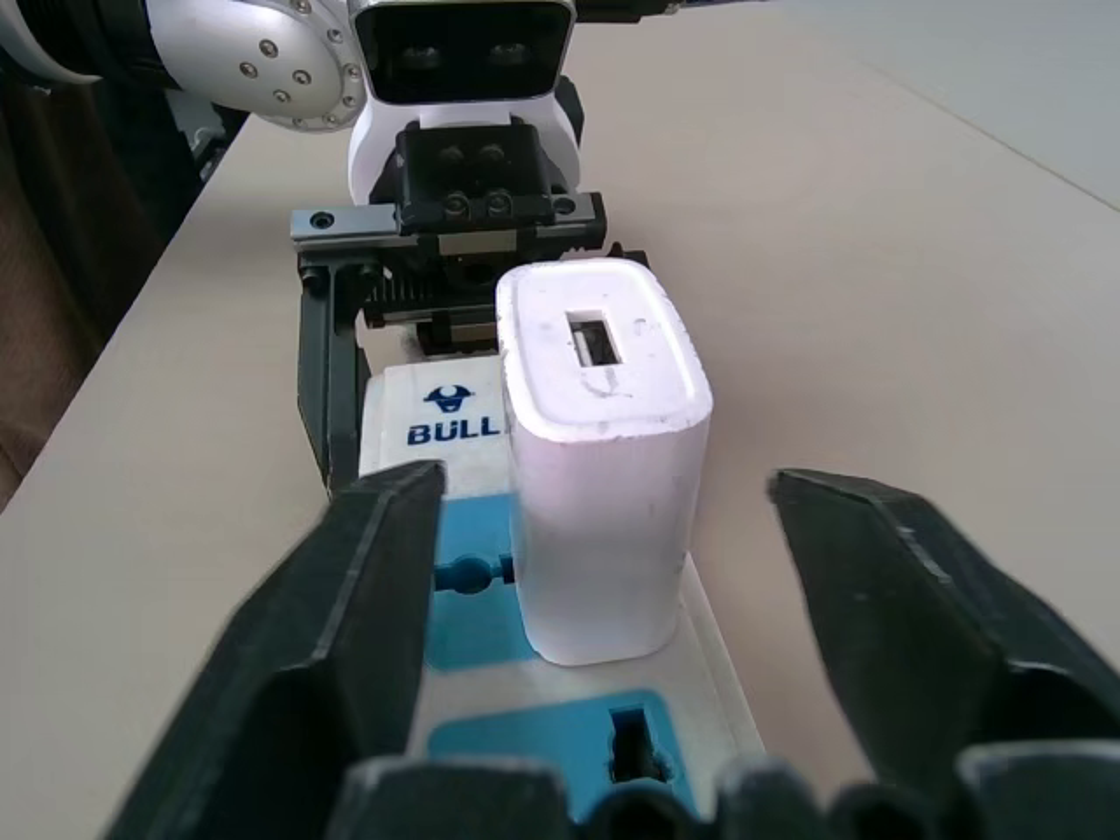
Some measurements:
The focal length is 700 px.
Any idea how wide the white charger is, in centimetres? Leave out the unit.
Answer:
2.7
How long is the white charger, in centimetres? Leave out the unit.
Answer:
6.8
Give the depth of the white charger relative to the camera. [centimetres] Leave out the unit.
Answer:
9.4
